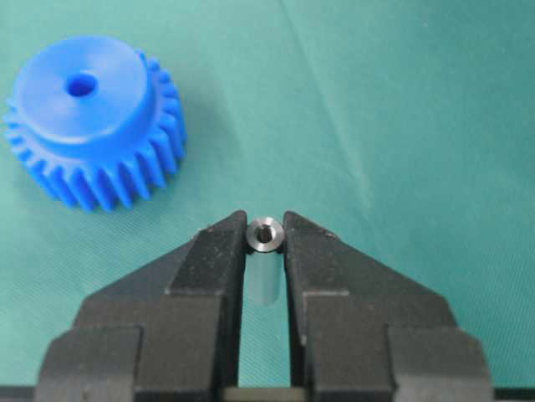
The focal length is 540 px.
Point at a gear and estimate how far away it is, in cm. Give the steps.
Pixel: (94, 121)
Edges: (58, 42), (132, 200)
Span in pixels = √((132 - 58)² + (200 - 42)²) = 174 px
Actual span ≈ 7.9 cm
Distance from the camera = focal length · actual span / span in pixels = 540 · 7.9 / 174 = 24.5 cm
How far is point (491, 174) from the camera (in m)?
0.265
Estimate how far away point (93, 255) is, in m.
0.248
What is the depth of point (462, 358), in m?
0.080
